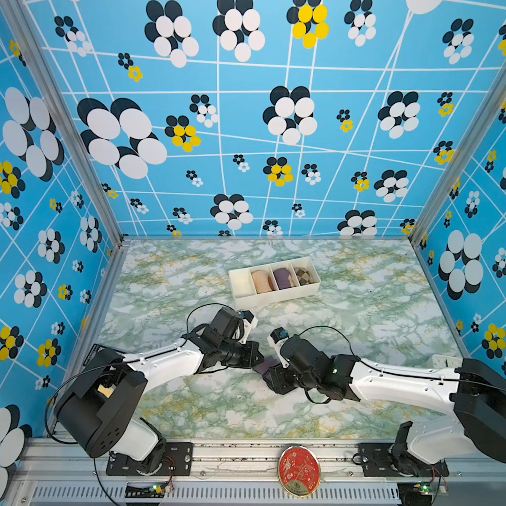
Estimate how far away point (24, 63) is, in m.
0.751
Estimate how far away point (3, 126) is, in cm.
69.5
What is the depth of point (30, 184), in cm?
77.4
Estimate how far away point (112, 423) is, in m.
0.436
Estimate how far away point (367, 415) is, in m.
0.820
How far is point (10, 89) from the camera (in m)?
0.707
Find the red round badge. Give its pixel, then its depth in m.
(299, 469), 0.707 m
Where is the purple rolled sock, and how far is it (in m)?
(281, 275), 1.048 m
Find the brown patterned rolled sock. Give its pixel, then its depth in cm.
(304, 278), 103.9 cm
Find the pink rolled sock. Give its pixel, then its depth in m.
(263, 283), 1.017 m
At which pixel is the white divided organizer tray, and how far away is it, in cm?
(254, 284), 100.4 cm
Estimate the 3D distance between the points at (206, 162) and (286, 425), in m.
0.818
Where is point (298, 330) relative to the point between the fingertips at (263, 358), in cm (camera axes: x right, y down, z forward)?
11.6, -5.5, 11.2
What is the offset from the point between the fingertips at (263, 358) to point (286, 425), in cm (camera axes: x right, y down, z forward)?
5.8, 15.6, -5.8
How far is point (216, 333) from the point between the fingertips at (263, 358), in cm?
22.0
